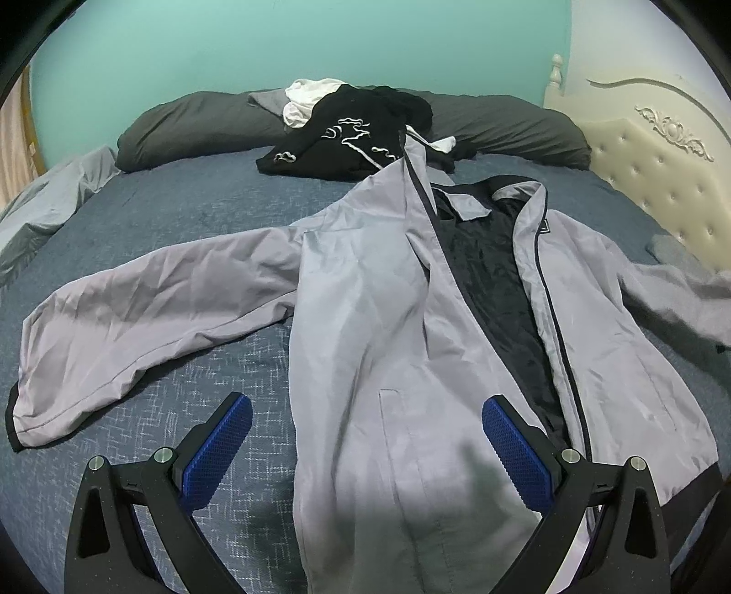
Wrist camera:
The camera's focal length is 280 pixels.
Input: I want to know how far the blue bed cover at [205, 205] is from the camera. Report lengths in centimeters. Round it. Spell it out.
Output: Forty-three centimetres
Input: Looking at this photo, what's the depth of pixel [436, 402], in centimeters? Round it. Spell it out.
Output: Nineteen centimetres
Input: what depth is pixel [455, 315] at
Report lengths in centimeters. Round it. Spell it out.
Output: Twenty-three centimetres
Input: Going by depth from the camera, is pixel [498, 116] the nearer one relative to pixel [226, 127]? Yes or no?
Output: No
